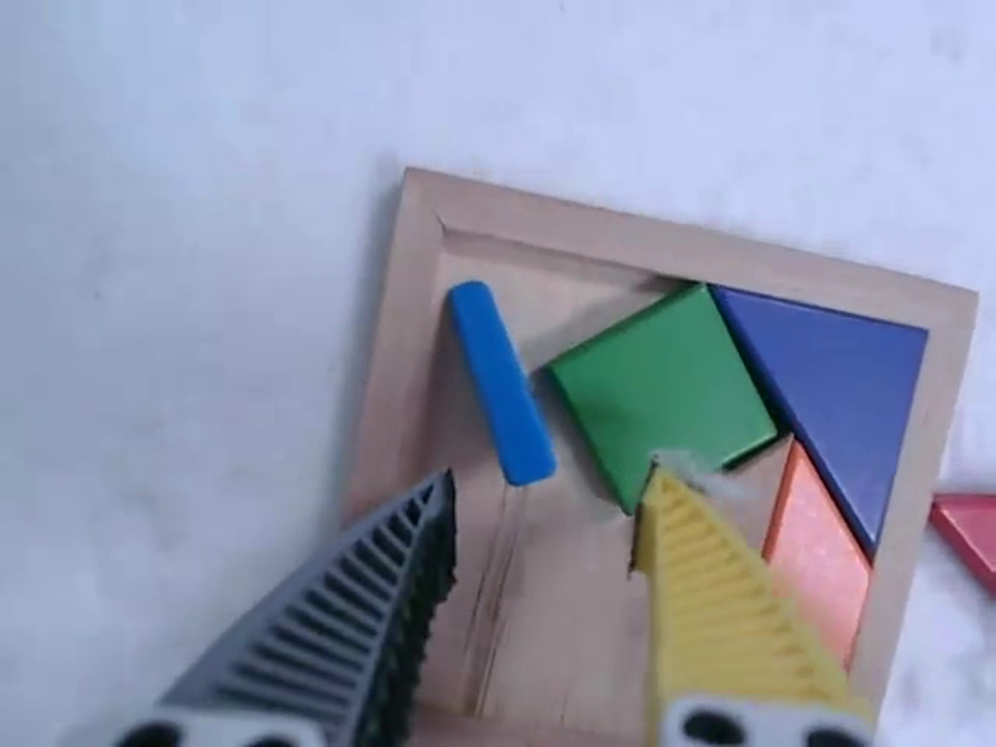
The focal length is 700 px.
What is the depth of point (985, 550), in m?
0.150
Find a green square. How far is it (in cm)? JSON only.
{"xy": [662, 391], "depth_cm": 13.9}
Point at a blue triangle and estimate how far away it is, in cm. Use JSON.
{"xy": [833, 391], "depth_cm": 14.1}
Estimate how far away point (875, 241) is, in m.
0.150
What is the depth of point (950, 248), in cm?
15.1
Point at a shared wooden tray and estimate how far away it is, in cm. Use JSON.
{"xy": [389, 312], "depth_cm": 13.7}
